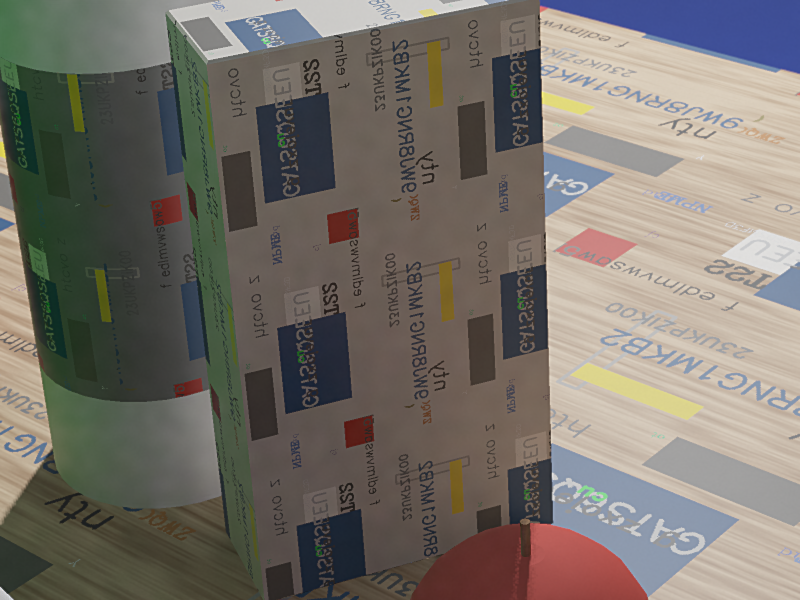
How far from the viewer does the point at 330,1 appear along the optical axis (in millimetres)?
592

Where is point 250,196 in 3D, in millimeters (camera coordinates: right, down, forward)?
(-40, -28, 584)

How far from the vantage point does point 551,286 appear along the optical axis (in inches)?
31.64

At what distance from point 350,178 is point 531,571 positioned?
118 millimetres

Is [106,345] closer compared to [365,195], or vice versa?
[365,195]

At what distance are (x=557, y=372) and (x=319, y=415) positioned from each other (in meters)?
0.149

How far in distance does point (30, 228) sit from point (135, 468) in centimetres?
8.4

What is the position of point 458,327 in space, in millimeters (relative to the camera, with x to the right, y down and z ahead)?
(17, 8, 628)

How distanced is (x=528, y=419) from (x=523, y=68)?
0.113m

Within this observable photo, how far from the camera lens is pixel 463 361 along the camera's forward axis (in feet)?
2.079

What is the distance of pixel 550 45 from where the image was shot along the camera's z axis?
996 mm

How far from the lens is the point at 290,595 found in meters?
0.650

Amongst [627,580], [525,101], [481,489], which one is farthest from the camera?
[481,489]

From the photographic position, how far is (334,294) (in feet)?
1.993

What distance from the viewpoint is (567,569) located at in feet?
1.816

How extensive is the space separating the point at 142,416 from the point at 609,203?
0.832 feet

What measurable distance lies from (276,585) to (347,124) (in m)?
0.146

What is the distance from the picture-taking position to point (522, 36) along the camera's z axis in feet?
1.942

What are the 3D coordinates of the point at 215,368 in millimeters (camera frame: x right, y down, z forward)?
(-54, 20, 638)

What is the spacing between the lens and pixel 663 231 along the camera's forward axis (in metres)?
0.836

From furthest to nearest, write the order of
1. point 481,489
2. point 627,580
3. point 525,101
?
1. point 481,489
2. point 525,101
3. point 627,580

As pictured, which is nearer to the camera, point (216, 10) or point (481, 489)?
point (216, 10)
